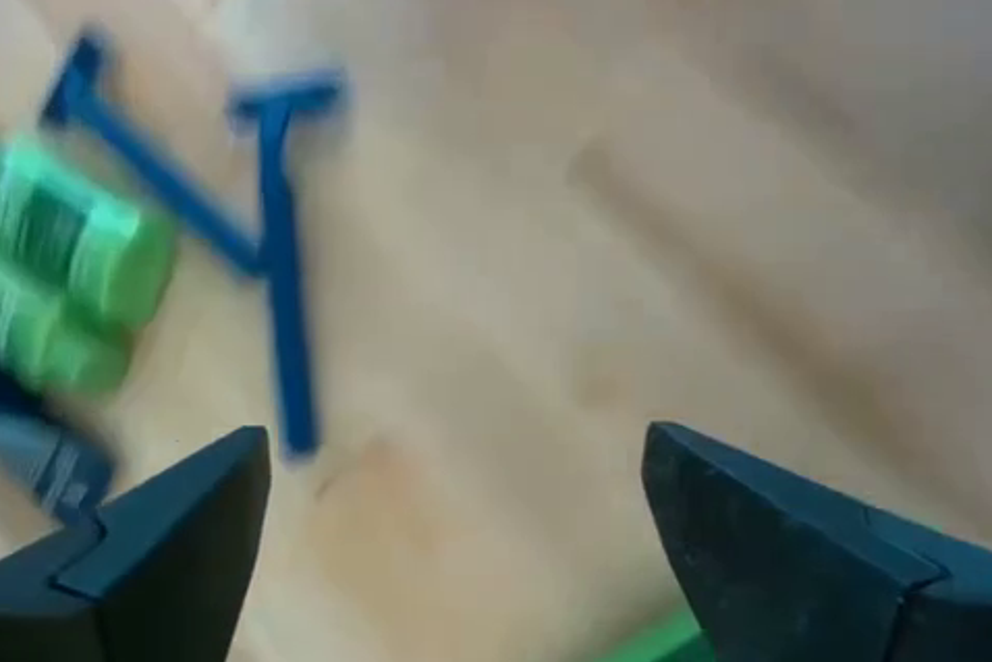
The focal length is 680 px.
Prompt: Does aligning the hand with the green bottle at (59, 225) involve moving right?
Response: No

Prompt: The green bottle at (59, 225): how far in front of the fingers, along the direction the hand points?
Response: Around 0.126 m

